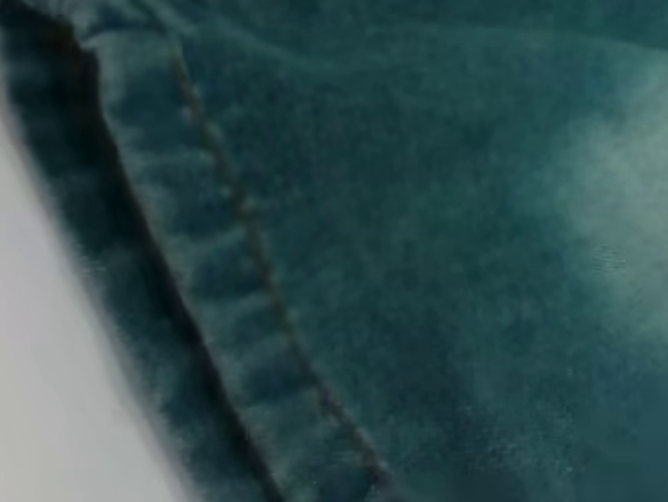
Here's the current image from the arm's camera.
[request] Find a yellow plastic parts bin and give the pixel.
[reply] Can't see any yellow plastic parts bin.
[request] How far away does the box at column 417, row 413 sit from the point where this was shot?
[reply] Not found.
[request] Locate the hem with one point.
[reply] column 228, row 302
